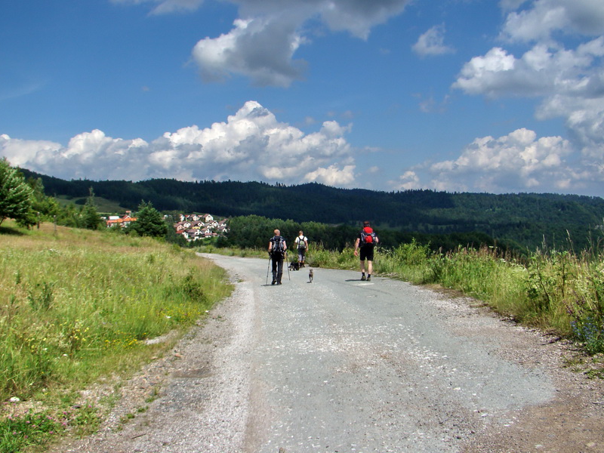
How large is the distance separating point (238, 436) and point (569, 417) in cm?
292

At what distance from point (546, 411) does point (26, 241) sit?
3207 cm

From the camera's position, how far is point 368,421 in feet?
13.6

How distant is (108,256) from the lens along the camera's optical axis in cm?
1643

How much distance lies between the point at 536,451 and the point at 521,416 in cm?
71

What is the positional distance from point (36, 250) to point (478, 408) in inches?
718

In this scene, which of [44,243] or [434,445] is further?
[44,243]

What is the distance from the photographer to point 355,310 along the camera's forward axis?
991 centimetres

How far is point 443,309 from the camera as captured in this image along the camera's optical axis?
32.0 ft

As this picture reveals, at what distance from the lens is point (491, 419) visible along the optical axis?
4.10m

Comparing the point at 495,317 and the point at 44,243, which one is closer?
the point at 495,317

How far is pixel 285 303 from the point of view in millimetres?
11644

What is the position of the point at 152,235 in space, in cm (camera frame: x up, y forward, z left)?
(-136, 7017, 2305)

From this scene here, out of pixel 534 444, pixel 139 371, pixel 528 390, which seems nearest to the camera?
pixel 534 444

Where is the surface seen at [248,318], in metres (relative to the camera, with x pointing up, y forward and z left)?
(-1.98, 9.83, 1.15)

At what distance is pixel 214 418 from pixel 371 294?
843cm

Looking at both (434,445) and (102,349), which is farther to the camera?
(102,349)

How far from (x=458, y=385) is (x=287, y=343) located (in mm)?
2965

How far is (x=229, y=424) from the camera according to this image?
4.25m

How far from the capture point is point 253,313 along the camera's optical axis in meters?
10.4

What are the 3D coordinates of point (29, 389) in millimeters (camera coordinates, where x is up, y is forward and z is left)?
(-1807, 5023, 3029)

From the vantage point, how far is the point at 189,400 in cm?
497

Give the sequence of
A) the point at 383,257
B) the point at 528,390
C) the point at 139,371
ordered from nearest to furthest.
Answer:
1. the point at 528,390
2. the point at 139,371
3. the point at 383,257
